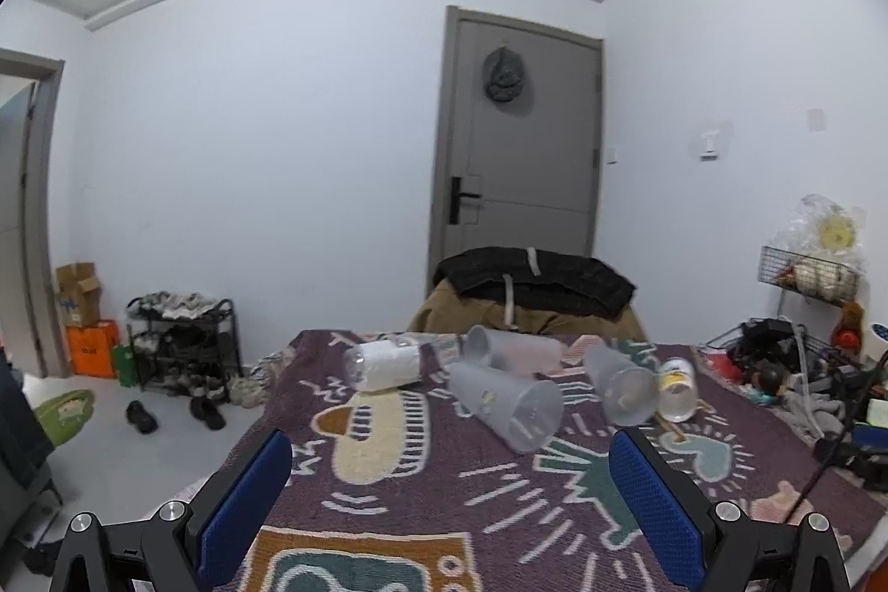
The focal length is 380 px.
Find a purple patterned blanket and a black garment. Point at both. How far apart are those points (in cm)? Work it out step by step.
Purple patterned blanket: pixel (415, 556), depth ≈ 26.3 cm
Black garment: pixel (573, 285), depth ≈ 88.8 cm
Offset across the image ≈ 42.6 cm
Depth offset = 88.8 − 26.3 = 62.5 cm
Total distance = √(offset across the image² + depth offset²) = √(42.6² + 62.5²) = 75.6 cm
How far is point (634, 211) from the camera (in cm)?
156.2
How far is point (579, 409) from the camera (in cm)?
51.7
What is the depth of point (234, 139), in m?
1.548
